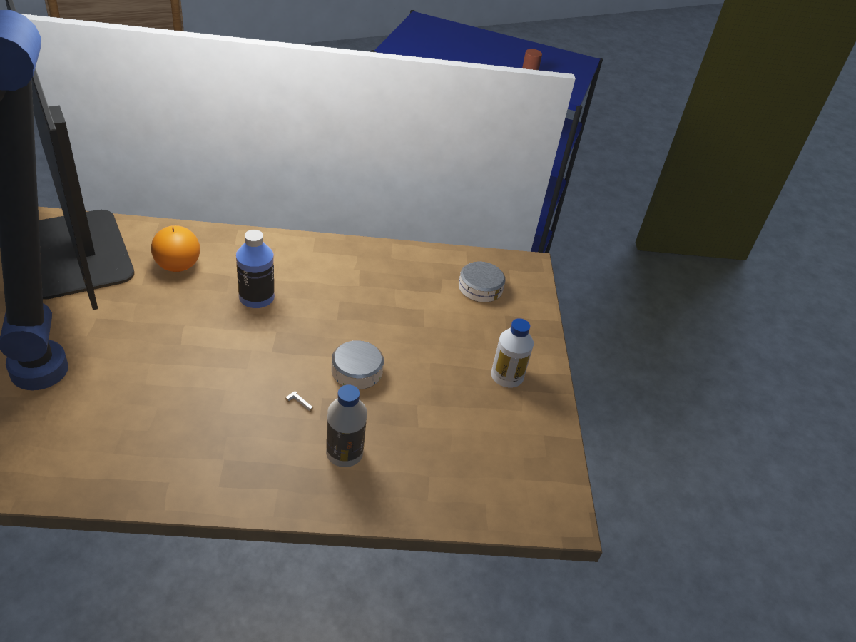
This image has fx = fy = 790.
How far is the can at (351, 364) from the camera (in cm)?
128.6
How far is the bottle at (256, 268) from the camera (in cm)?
133.9
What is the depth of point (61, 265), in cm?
140.6
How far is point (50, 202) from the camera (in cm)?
304.8
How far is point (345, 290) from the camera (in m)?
1.458
